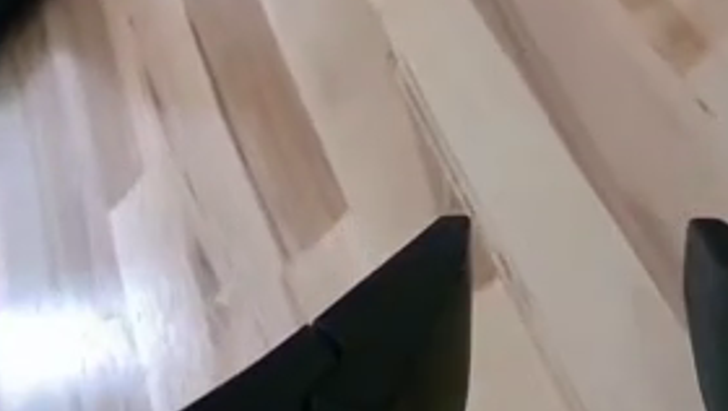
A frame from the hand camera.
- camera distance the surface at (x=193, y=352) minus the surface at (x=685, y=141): 13.5 cm
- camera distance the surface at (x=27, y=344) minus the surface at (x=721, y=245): 38.4 cm
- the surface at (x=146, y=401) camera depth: 39.9 cm
